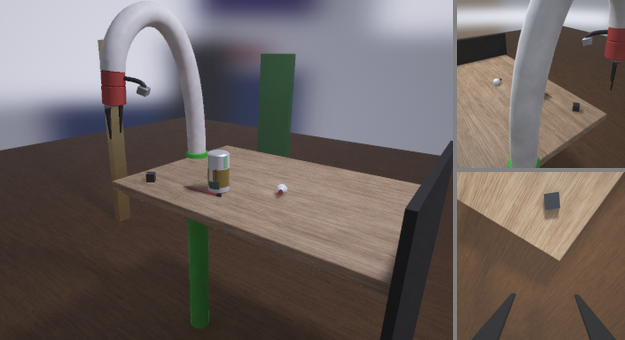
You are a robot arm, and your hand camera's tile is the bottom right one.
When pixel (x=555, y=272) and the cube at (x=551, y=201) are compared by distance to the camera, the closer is the cube at (x=551, y=201).
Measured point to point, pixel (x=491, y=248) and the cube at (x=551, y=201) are 1.10m apart.
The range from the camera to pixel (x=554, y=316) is 1.43m.
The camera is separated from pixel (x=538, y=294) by 1.35m.
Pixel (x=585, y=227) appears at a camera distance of 1.08m.
